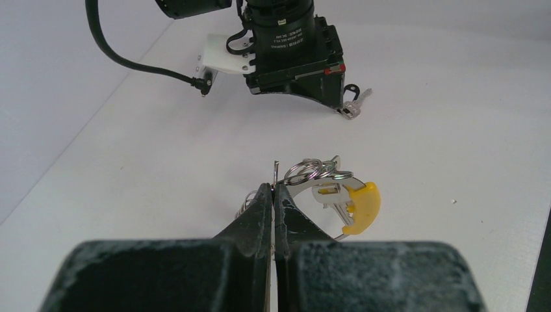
Operator: How far does the camera sit from pixel x=232, y=84? Roughly is fine.
Robot: 18 in, roughly.
Operator: How far from the camera would you say pixel x=464, y=16 is? Roughly is fine.
Robot: Roughly 15 in from the viewpoint.
Operator: Is pixel x=82, y=143 farther from the camera than pixel x=307, y=156, or is it the other way around?
Robot: It would be pixel x=82, y=143.
Operator: What is the distance between pixel x=232, y=84 and pixel x=147, y=86, measured point to point? Roughly is fine.
Robot: Around 8 in, point to point.
Operator: Distance from pixel x=307, y=156 to pixel x=82, y=143? Roughly is fine.
Robot: They're about 18 in apart.
Operator: how far is it pixel x=32, y=285 to pixel x=464, y=16
Roughly is fine.
Robot: roughly 28 in
Operator: Find the distance between pixel x=32, y=285 and the camera. Roughly is fine.
Robot: Looks like 16 in.
Operator: Need depth of pixel x=147, y=86 from the camera. Roughly is fine.
Robot: 22 in or so.
